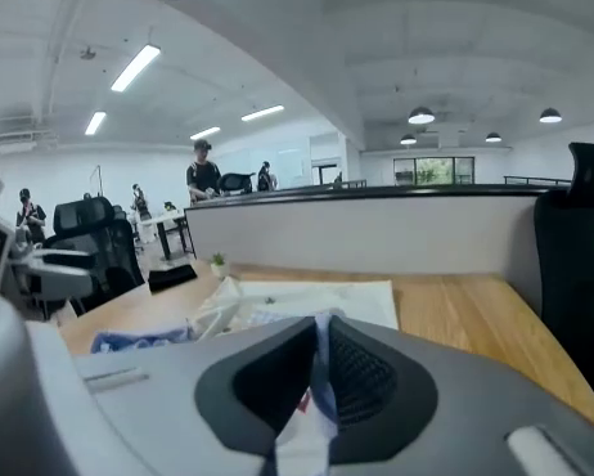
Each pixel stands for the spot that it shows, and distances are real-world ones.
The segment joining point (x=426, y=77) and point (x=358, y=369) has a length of 198.4 inches.
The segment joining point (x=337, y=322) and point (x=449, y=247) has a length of 21.8 inches.
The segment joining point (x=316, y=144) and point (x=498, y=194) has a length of 193.3 inches.
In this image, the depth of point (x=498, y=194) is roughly 14.4 inches.
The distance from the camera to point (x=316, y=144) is 185.1 inches.
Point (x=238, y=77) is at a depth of 128.3 inches.
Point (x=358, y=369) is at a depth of 3.0 inches.
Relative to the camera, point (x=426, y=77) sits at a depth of 108.2 inches.
